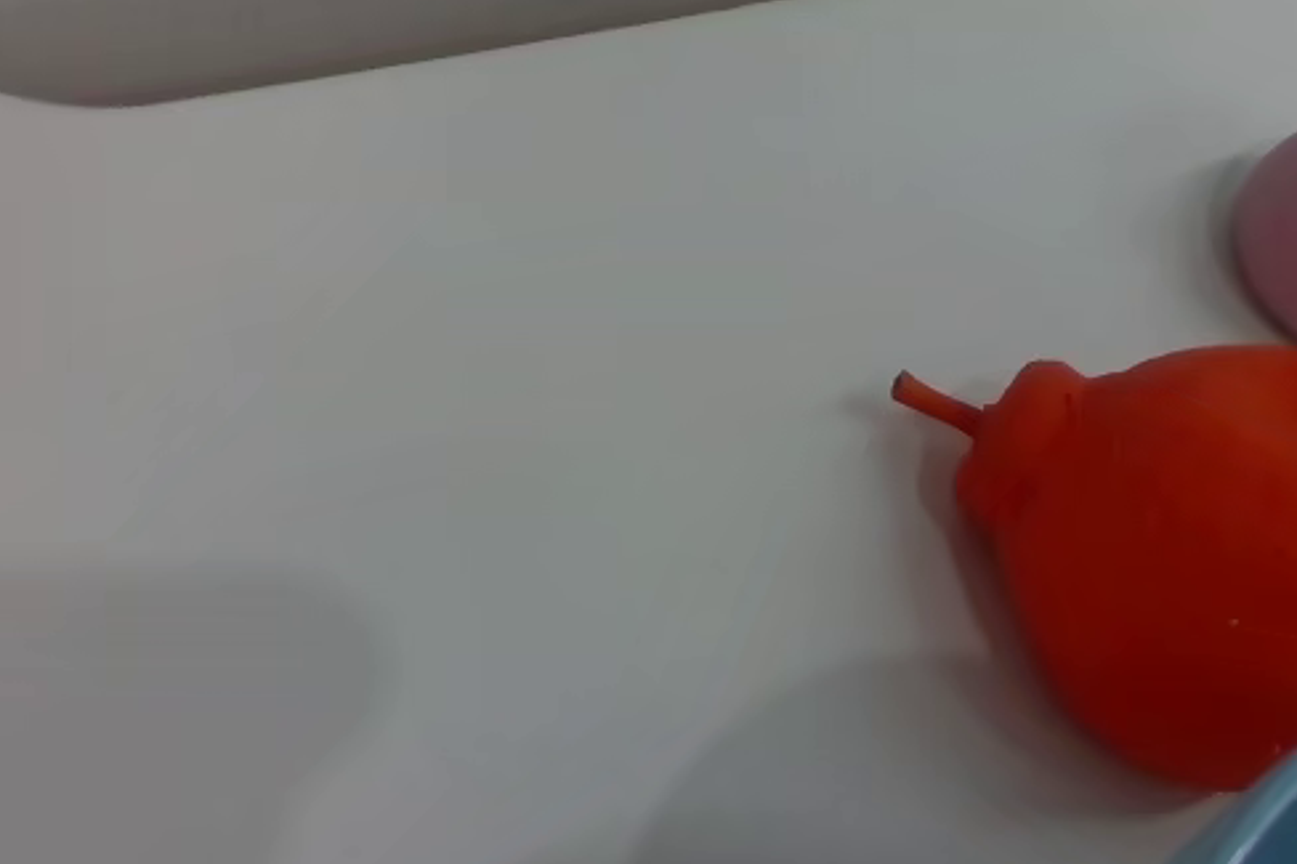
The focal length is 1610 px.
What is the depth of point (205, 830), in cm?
25.4
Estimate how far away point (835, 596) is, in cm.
31.0
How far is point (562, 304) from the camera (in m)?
0.325
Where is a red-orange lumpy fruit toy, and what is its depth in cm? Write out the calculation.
Location: (1229, 527)
Edges: (1174, 354), (1209, 789)
Size in the image = √((1209 − 1174)² + (789 − 354)²) = 436 px
True size ≈ 7.9 cm
Distance from the camera = focal length × true size / size in the image = 1610 × 7.9 / 436 = 29.2 cm
